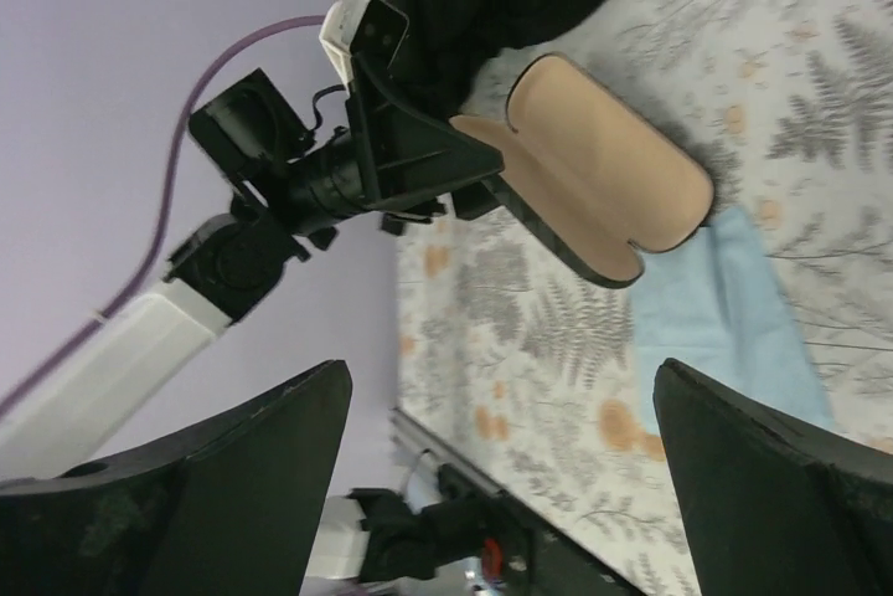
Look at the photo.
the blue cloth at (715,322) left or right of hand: Right.
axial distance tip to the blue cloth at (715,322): 117 mm.
